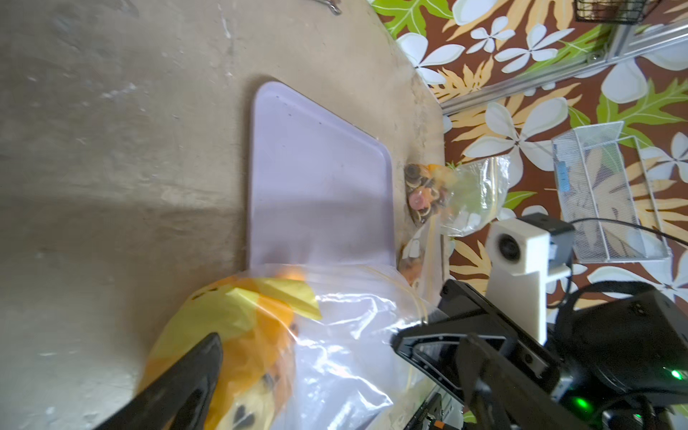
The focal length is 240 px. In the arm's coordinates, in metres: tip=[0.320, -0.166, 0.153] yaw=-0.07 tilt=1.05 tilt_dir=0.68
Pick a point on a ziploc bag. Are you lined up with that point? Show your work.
Ziploc bag: pixel (304, 324)
Spot straight below the gripper: (256, 323)
Offset right in the picture ≈ 0.032 m
Offset up in the picture ≈ -0.006 m
Picture right, in the arm's axes = (cos(yaw), sin(yaw)) = (cos(-0.07), sin(-0.07)) = (0.998, -0.070)
Picture up, in the arm's axes = (-sin(yaw), cos(yaw)) = (0.070, 0.998)
Move = offset right × picture right + offset up × picture up = 0.032 × (0.998, -0.070) + (-0.006) × (0.070, 0.998) = (0.032, -0.008) m
Target = tip + move = (0.320, -0.166) + (0.032, -0.008) = (0.352, -0.174) m
Length of the move = √(0.032² + (-0.008)²) = 0.033 m
Lined up (within 0.02 m)? 0.033 ≥ 0.02, so no
